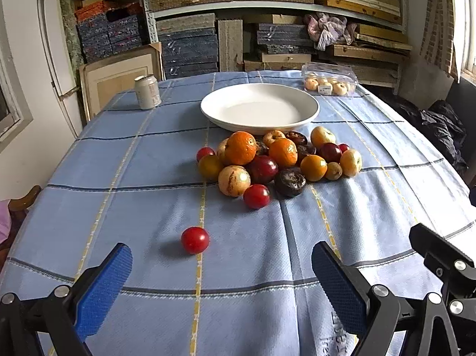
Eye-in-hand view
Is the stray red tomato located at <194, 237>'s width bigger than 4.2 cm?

No

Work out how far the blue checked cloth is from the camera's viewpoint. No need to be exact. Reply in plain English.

The blue checked cloth has a depth from the camera of 16 cm.

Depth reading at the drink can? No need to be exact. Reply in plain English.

The drink can has a depth from the camera of 52 cm.

